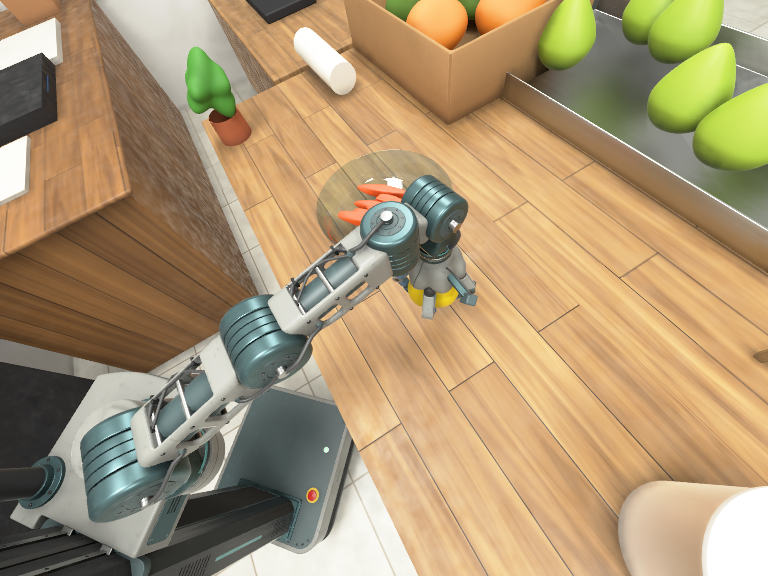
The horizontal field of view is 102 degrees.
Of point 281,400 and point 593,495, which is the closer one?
point 593,495

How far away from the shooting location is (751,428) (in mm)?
562

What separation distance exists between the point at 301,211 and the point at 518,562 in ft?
3.163

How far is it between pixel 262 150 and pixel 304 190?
0.957 ft

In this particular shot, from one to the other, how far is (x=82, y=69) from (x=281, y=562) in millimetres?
2364

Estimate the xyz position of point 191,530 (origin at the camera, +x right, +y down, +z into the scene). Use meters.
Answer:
(-0.434, 0.547, 0.702)

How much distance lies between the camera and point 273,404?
131.4cm

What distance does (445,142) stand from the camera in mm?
1012

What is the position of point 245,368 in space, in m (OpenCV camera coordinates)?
(-0.160, 0.093, 0.359)

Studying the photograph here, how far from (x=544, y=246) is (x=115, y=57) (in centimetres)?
259.5

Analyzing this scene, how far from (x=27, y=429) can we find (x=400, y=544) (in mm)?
1359

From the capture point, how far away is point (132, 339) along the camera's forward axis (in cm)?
150.3

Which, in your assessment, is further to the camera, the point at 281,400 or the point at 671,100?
the point at 281,400

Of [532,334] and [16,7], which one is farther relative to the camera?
[16,7]

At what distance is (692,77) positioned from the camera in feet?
2.357

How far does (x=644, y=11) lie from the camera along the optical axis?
0.926 m

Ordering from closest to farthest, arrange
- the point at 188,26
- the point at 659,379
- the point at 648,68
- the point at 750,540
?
1. the point at 750,540
2. the point at 659,379
3. the point at 648,68
4. the point at 188,26

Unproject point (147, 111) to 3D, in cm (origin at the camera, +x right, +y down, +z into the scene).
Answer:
(-139.9, -104.4, 183.8)

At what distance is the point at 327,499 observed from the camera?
1.130 metres

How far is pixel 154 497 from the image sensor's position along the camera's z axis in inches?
16.08

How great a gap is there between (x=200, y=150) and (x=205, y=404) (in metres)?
2.918

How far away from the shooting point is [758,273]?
68.2 centimetres

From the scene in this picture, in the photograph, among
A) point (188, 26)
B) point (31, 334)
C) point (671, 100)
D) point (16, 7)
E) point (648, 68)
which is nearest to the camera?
point (671, 100)
